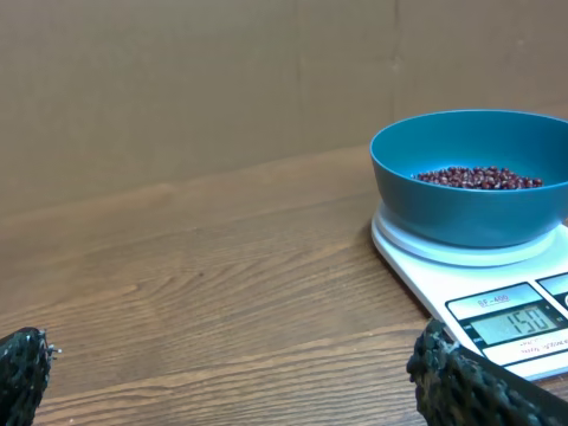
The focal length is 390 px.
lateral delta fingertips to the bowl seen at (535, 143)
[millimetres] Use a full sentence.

Taken left-right from the claw, the bowl is located 272 millimetres to the right.

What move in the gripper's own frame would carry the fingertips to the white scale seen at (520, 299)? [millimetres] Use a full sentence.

The hand-frame displacement from the fingertips to the white scale seen at (520, 299) is 207 millimetres to the right, 105 millimetres down and 152 millimetres forward.

